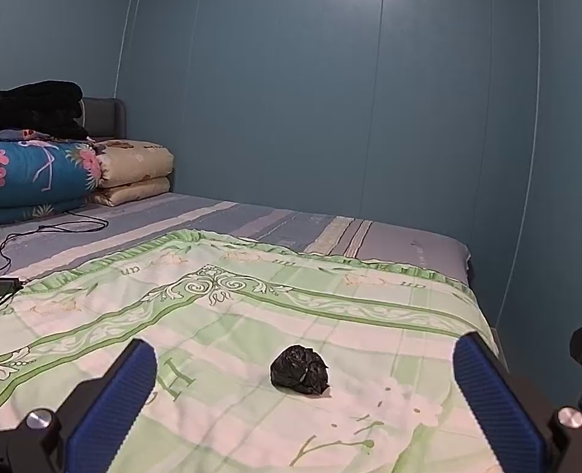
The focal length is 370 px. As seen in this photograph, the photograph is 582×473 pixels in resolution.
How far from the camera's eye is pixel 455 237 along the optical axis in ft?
5.892

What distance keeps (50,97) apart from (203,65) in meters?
1.028

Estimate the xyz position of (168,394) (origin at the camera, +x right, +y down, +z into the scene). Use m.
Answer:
(-0.169, 0.217, 0.460)

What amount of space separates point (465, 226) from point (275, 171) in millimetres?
1084

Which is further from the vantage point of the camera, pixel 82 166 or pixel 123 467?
pixel 82 166

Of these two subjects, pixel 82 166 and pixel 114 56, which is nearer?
pixel 82 166

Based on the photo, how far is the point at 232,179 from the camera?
2.203 meters

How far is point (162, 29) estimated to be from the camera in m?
2.196

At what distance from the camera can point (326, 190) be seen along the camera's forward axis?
200.7 cm

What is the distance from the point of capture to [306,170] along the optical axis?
202.6 cm

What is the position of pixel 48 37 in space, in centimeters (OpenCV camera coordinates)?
(-154.1, -124.5, 173.0)

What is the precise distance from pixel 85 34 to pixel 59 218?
1.493m

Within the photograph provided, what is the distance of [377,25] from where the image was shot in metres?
1.722

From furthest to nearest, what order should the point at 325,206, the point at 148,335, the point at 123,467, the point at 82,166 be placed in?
the point at 325,206
the point at 82,166
the point at 148,335
the point at 123,467

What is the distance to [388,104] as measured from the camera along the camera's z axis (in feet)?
5.890

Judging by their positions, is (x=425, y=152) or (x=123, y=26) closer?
(x=425, y=152)

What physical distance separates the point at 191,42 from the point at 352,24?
1054mm

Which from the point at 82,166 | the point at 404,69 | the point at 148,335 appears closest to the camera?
the point at 148,335

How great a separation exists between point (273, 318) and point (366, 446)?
370mm

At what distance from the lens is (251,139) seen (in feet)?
6.922

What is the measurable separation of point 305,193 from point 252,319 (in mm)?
1419

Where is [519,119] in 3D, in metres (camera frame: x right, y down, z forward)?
(1.148, -0.595, 1.551)

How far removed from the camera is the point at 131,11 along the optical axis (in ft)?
7.446
